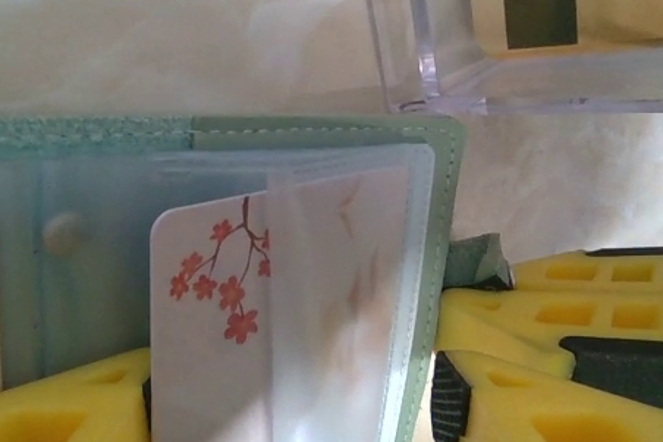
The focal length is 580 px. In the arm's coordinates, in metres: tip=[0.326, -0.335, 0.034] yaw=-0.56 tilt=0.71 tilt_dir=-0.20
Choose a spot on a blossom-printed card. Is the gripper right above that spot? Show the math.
Blossom-printed card: at (213, 366)
Where the gripper would land: (304, 372)
Gap right in the image ≈ -0.019 m
Gap up in the image ≈ 0.010 m
Image right, in the arm's axes = (cos(yaw), sin(yaw)) = (cos(-0.56), sin(-0.56)) = (0.847, -0.531)
Image up, in the arm's axes = (-sin(yaw), cos(yaw)) = (0.531, 0.847)
Move = gap right × image right + gap up × image up = -0.019 × (0.847, -0.531) + 0.010 × (0.531, 0.847) = (-0.011, 0.019) m
Target = tip + move = (0.326, -0.335) + (-0.011, 0.019) = (0.315, -0.316) m
Length of the move = √((-0.011)² + 0.019²) = 0.022 m
Lined up (within 0.02 m)? 0.022 ≥ 0.02, so no
